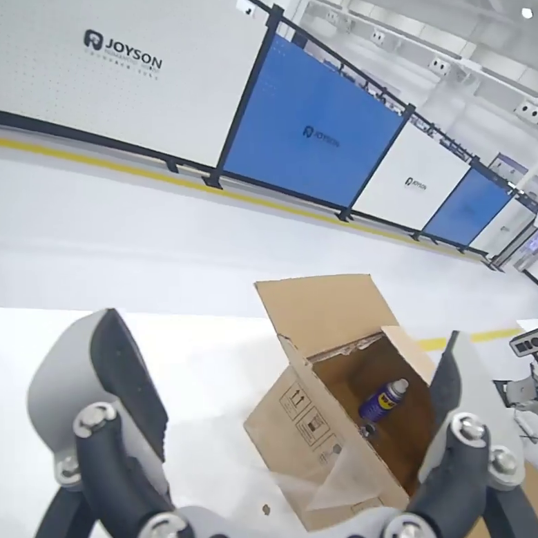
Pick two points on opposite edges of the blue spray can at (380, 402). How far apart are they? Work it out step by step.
True size ≈ 9.7 cm
Edge pixels: (363, 418), (407, 380)
Size in the image = √((407 - 363)² + (418 - 380)²) = 58 px
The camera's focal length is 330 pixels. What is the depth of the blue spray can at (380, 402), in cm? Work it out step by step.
Depth = focal length · true size / size in the image = 330 · 9.7 / 58 = 55.2 cm
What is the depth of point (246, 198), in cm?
265.7
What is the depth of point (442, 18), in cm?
576.7
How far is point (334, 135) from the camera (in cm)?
263.2
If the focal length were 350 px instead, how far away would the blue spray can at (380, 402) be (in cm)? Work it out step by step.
Depth = focal length · true size / size in the image = 350 · 9.7 / 58 = 58.5 cm
